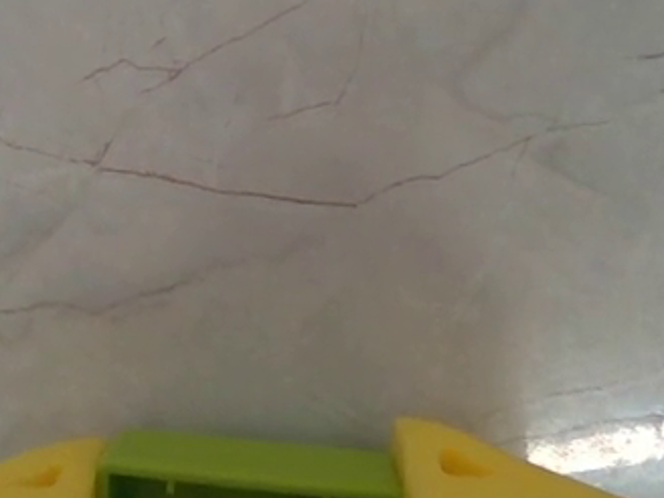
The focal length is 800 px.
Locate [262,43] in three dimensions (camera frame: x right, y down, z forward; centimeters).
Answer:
(-0.8, -2.3, 8.9)

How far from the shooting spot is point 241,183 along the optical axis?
0.300 feet

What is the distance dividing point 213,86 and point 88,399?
4.0 centimetres

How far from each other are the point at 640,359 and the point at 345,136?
0.04 meters

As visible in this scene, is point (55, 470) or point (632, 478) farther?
point (632, 478)

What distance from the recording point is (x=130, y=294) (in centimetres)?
9.3

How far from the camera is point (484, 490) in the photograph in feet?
0.26

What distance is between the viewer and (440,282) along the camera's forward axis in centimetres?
9.5

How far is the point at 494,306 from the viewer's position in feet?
0.31

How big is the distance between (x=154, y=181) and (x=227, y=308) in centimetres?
1.7

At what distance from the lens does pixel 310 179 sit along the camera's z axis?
9.2cm

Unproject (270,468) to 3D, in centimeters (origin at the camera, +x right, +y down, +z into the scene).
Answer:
(-0.7, 2.3, 8.6)

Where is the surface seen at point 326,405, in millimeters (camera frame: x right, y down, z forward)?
(-1, 18, 97)

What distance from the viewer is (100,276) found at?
0.09 m

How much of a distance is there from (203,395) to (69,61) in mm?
42

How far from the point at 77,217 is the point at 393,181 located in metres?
0.04

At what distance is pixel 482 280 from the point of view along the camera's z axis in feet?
0.31

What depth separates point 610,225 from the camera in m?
0.10

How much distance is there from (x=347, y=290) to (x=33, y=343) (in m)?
0.04
